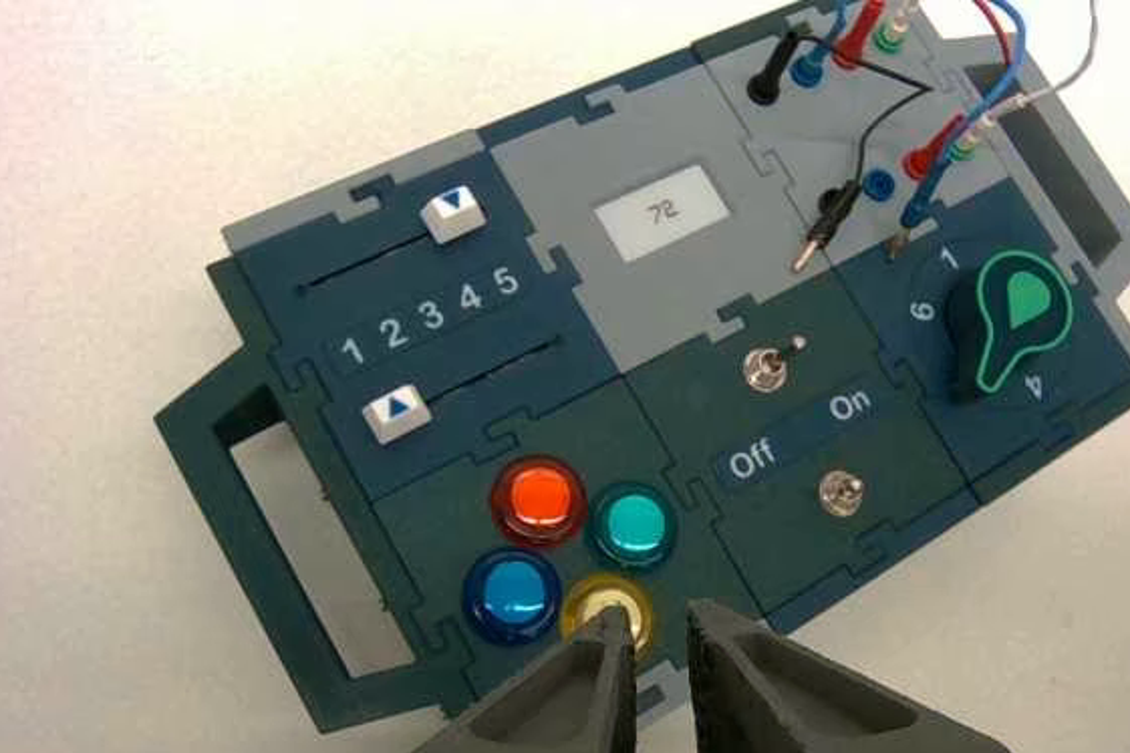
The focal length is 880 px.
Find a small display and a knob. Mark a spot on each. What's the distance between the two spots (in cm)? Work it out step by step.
Small display: at (663, 216), depth ≈ 33.2 cm
Knob: at (1006, 317), depth ≈ 32.7 cm
Difference in the image plane ≈ 13.4 cm
Depth difference = 33.2 - 32.7 = 0.5 cm
Straight-line distance = √(difference in the image plane² + depth difference²) = √(13.4² + 0.5²) = 13.4 cm
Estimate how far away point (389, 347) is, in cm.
30.0
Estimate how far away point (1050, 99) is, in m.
0.381
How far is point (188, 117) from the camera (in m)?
0.394
